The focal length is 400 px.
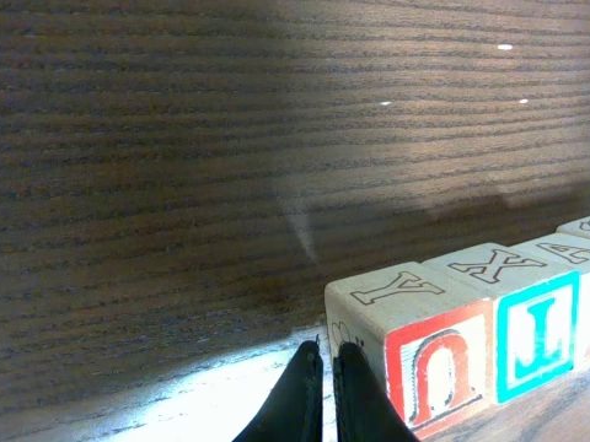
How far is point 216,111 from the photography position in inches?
3.45

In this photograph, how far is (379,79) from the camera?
3.91 inches

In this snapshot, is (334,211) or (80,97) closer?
(80,97)

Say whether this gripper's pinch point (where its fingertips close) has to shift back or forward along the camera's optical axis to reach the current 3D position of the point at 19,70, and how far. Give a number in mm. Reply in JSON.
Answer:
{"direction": "back", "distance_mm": 20}

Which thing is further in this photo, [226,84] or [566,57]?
[566,57]

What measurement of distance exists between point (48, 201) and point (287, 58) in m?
0.06

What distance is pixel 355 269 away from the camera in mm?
107

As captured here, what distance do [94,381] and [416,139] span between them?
0.317ft

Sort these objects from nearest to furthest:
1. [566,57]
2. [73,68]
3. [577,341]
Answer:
[73,68], [577,341], [566,57]

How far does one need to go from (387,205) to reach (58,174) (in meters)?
0.08

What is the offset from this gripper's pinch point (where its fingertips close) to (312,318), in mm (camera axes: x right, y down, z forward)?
(-2, -8, 11)

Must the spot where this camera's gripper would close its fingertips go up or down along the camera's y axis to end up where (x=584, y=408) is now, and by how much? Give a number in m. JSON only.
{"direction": "down", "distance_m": 0.047}

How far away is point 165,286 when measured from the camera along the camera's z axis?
9.1 cm

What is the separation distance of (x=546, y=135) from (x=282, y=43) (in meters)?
0.09

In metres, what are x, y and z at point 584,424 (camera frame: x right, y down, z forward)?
(0.127, 0.089, 0.163)

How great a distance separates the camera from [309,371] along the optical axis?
0.251 feet

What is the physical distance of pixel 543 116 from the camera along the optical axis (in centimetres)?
12.2

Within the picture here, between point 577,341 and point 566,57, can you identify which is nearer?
point 577,341

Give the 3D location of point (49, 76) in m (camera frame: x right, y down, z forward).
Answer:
(-0.045, -0.027, 0.077)

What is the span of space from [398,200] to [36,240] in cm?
8.4

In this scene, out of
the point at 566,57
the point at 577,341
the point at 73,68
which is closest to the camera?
the point at 73,68

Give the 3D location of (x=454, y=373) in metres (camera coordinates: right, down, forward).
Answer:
(0.035, 0.034, 0.086)

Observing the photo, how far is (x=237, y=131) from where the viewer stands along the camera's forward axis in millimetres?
90

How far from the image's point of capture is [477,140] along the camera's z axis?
0.373 feet

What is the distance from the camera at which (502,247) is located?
11.6 cm

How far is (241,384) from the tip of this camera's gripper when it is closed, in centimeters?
2.3

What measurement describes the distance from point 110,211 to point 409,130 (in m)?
0.07
